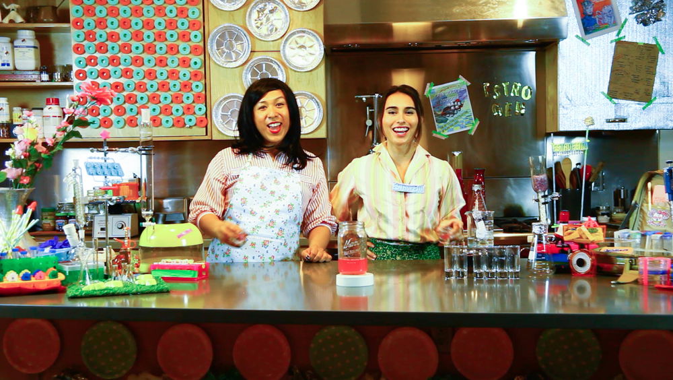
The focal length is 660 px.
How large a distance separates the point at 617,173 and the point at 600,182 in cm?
18

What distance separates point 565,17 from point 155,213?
2.78 m

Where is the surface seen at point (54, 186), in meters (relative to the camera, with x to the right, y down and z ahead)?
(-1.95, -0.03, 4.54)

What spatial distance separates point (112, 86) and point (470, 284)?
3.08m

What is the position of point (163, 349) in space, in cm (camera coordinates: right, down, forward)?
(-45, 41, 169)

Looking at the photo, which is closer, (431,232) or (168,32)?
(431,232)

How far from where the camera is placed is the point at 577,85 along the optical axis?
400cm

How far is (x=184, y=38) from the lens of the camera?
412cm

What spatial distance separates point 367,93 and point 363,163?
159 cm

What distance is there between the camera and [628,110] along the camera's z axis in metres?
4.00

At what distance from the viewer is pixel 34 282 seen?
175 centimetres

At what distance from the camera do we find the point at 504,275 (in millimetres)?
1868

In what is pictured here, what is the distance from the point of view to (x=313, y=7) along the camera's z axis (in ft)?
13.4

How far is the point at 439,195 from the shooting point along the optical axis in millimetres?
2814

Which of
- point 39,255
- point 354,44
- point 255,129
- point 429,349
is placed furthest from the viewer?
point 354,44

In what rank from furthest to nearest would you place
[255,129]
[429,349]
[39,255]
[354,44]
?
[354,44], [255,129], [39,255], [429,349]

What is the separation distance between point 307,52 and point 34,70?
1768mm

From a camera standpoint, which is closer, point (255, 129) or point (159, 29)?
point (255, 129)

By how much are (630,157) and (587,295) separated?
10.2 feet

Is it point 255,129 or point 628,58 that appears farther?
point 628,58

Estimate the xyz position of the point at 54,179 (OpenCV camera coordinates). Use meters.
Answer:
(-1.95, -0.07, 4.54)

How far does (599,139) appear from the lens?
4402mm

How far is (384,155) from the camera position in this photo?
2893 mm
